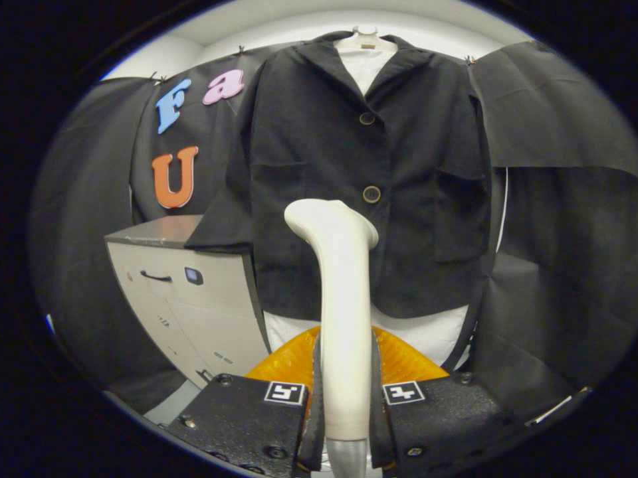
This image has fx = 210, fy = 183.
Q: Checking: how far is the cabinet located at (197, 293) from my camera right now in m?
A: 0.369 meters
Q: the depth at the jacket located at (363, 172) in m?
A: 0.268 meters
Q: the depth at the point at (250, 125) in m?
A: 0.329 meters
Q: How far back from the lens is the point at (381, 281) in m?
A: 0.287 meters
Q: Find the distance between the point at (446, 145) and the camera. Answer in m.
A: 0.254 meters
Q: What is the depth value of the point at (384, 265) in m?
A: 0.288 meters
Q: Give me the depth of the point at (512, 272). Answer in m.
A: 0.597 meters
